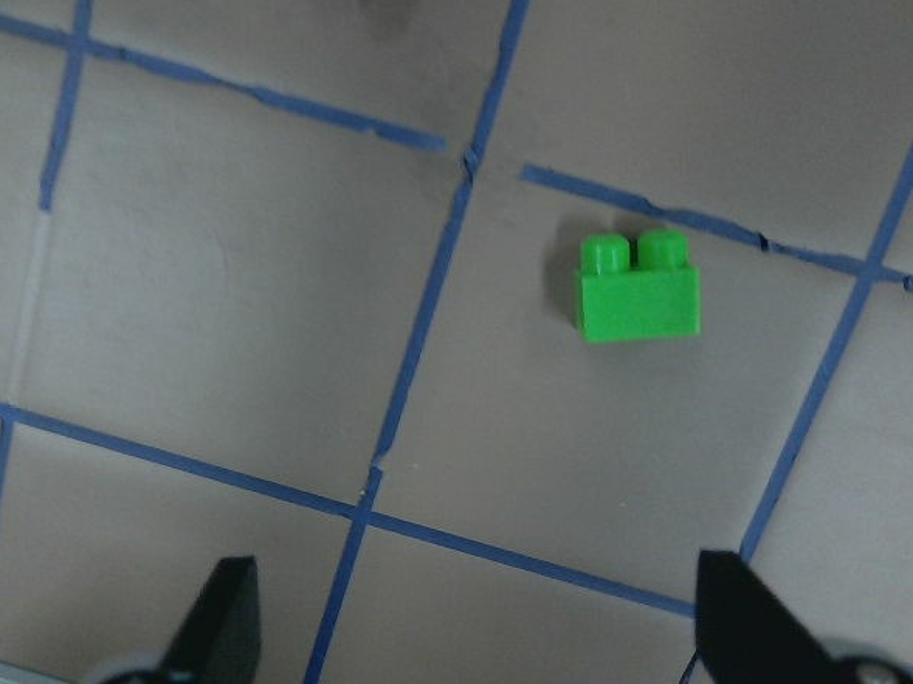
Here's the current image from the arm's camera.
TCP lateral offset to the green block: right 0.11 m
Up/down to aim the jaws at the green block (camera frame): up
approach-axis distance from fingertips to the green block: 0.24 m
